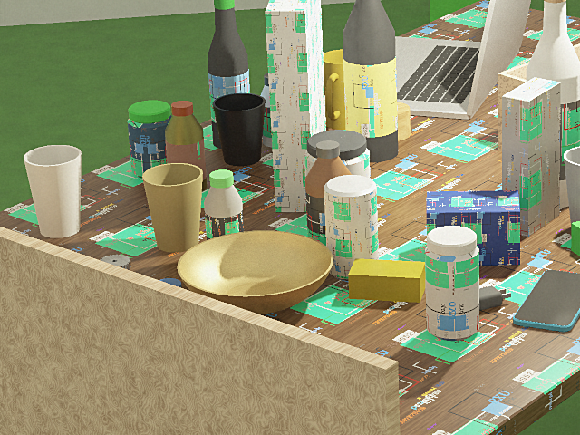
**Question:** What depth would a depth sensor at the camera report for the box seen at x=533, y=150? Use a full sentence.
**Answer:** The camera is separated from the box seen at x=533, y=150 by 2.53 m.

**Question:** What depth would a depth sensor at the camera report for the point at x=355, y=269? Use a full sentence.
**Answer:** The camera is separated from the point at x=355, y=269 by 2.42 m.

**Question:** What depth would a depth sensor at the camera report for the bottle seen at x=185, y=138? Use a full sentence.
**Answer:** The camera is separated from the bottle seen at x=185, y=138 by 2.72 m.

